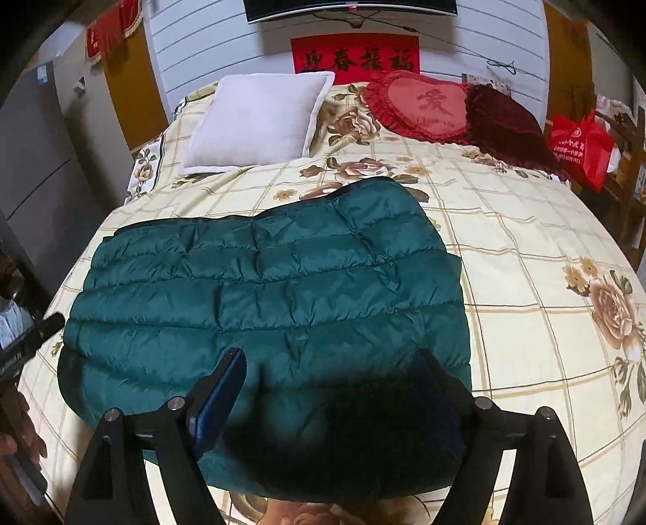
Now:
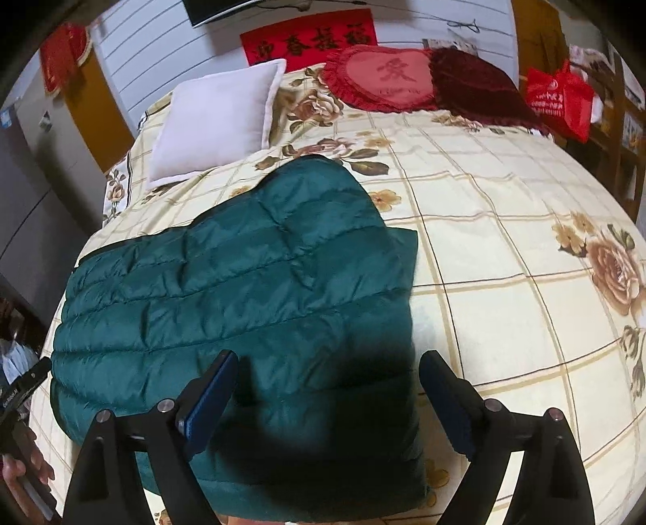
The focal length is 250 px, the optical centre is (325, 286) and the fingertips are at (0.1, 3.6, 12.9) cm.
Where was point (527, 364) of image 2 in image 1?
[536, 376]
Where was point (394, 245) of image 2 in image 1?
[453, 267]
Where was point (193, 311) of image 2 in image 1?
[278, 298]
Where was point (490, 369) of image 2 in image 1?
[508, 377]
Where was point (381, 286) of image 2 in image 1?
[449, 297]
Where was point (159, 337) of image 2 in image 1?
[237, 319]
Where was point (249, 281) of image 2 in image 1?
[336, 278]
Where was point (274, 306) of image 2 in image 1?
[365, 302]
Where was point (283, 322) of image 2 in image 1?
[373, 317]
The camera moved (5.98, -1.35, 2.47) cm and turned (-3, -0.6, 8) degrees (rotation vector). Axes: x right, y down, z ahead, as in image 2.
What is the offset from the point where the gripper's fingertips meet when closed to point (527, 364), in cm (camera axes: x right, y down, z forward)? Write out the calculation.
Match in image 1: (536, 376)
Lens distortion: large, but it mostly cancels out here
With the camera's turn undone = (536, 376) rotated by (3, 0.6, -8) degrees = (547, 332)
Shift in y = 332 − 364 = -32 px
Pixels from centre = 332 − 286 = 46 px
Depth = (focal length × move down − pixels from centre × move ahead) ÷ shift = (250 × (-1.35) − 46 × 2.47) ÷ (-32) = (-337.5 − 113.62) ÷ (-32) = -451.12 ÷ (-32) = 14.1 cm
Right of the camera ≈ 15.9 cm
Down from the camera ≈ 6.1 cm
Offset = (right, down, depth) − fingertips = (15.9, 6.1, 14.1) − (0.1, 3.6, 12.9) = (15.8, 2.5, 1.2) cm
Is that point where the fingertips would close? no
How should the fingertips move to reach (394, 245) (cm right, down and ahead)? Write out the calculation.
Match in image 1: (453, 267)
Lens distortion: too large to triangulate
Estimated depth ≈ 16.6 cm
Right of the camera ≈ 4.8 cm
Down from the camera ≈ -2.8 cm
Offset = (right, down, depth) − fingertips = (4.8, -2.8, 16.6) − (0.1, 3.6, 12.9) = (4.7, -6.4, 3.7) cm
Is that point where the fingertips would close? no
